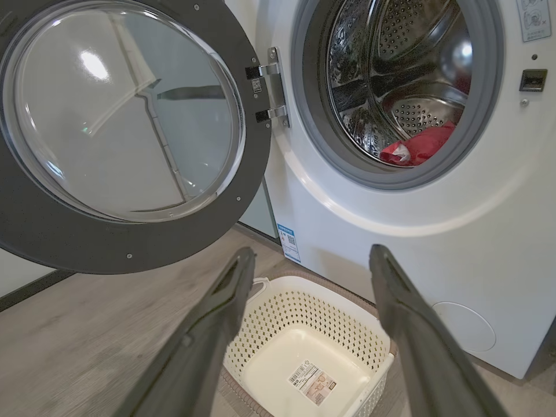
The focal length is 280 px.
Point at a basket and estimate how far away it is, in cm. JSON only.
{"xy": [311, 352], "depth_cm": 57.9}
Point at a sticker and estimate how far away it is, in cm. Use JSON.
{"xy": [311, 380], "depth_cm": 52.6}
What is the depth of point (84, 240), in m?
0.43
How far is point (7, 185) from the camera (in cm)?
35.4
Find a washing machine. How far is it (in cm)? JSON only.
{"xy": [125, 105], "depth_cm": 40.5}
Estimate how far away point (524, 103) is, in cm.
29.8
